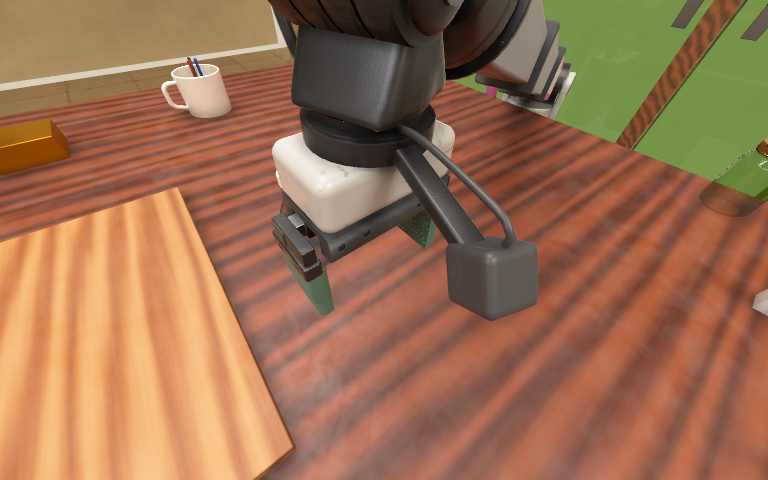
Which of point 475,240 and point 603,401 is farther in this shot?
point 603,401

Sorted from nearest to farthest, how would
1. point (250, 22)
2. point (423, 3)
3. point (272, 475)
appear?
point (423, 3), point (272, 475), point (250, 22)

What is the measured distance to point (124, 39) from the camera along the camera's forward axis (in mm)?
3412

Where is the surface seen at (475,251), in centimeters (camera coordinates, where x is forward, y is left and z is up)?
(9.2, -3.0, -0.4)

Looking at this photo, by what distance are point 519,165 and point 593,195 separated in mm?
160

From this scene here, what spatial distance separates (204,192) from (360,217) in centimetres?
52.5

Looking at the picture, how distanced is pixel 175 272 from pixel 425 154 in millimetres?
412

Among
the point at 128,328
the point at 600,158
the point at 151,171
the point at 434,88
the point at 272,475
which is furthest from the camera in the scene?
the point at 600,158

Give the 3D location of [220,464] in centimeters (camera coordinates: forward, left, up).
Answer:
(25.6, 15.0, -20.7)

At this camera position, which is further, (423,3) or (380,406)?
(380,406)

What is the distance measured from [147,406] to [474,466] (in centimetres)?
33.5

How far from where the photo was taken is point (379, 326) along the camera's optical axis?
14.49 inches

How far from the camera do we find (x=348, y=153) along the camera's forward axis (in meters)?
0.12

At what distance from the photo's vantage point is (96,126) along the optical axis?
70.1 centimetres

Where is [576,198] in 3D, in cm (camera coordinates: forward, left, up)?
(56.9, -39.4, 8.5)

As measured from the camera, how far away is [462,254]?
9.7 centimetres

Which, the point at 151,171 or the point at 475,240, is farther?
the point at 151,171

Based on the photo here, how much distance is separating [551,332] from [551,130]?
635 mm

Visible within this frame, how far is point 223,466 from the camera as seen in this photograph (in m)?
0.26

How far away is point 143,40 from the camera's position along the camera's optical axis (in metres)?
3.52

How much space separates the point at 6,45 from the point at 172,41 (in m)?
1.51

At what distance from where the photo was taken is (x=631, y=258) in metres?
0.46

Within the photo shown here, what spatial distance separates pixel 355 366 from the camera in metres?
0.33
